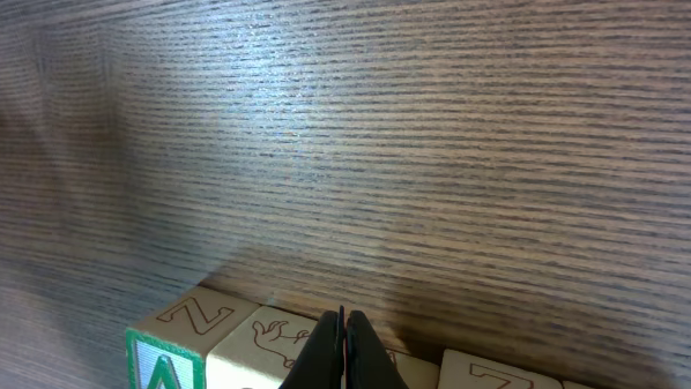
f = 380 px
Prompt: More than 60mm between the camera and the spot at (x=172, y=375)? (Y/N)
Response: Y

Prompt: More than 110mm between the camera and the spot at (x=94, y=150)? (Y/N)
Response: Y

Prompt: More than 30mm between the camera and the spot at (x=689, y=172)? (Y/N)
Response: Y

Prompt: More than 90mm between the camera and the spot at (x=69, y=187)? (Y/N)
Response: Y

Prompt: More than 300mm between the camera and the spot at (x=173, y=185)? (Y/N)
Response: N

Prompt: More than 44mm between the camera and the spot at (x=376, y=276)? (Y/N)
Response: Y

